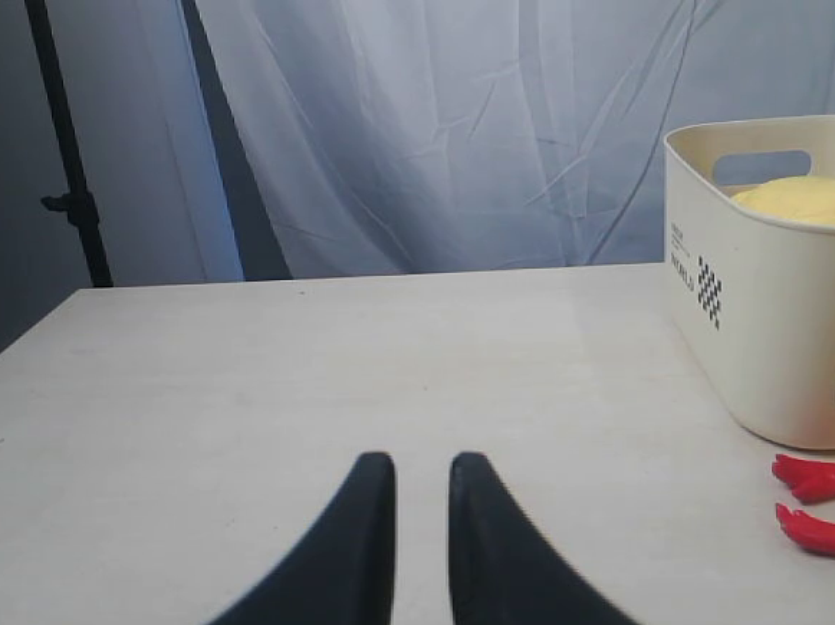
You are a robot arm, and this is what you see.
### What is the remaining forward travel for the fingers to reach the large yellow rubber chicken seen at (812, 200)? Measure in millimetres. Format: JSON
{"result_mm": 307}

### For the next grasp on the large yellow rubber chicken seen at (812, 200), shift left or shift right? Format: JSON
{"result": "right"}

